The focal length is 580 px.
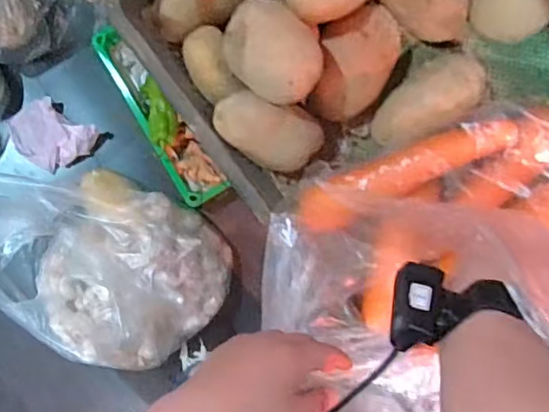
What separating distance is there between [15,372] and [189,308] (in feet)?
1.75

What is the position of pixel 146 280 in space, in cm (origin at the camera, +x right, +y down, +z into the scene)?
(-25.0, 14.6, 110.0)

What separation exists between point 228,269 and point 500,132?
0.72 metres

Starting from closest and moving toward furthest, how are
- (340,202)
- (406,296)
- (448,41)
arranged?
1. (406,296)
2. (340,202)
3. (448,41)

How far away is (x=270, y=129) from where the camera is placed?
1.899 feet

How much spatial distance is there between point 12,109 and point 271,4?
90.1cm

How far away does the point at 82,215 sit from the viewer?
1.14 m

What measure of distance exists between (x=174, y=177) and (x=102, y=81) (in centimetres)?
27.4

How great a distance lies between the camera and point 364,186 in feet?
2.01

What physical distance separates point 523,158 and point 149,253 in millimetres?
697

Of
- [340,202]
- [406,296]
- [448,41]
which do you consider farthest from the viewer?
[448,41]

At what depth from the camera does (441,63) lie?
0.64 m

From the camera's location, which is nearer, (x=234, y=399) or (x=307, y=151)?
(x=234, y=399)

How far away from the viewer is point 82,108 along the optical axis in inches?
49.57

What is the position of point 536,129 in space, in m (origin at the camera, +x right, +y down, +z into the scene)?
(0.225, -0.065, 0.598)

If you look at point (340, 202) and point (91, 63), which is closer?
point (340, 202)

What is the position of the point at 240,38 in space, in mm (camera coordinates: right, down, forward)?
(-36, -153, 559)

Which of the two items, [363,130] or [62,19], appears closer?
[363,130]

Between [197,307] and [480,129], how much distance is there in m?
0.73

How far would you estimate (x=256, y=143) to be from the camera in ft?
1.90

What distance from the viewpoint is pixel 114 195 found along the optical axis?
116.9 centimetres

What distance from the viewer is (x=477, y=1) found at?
2.046 ft

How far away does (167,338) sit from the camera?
3.904ft
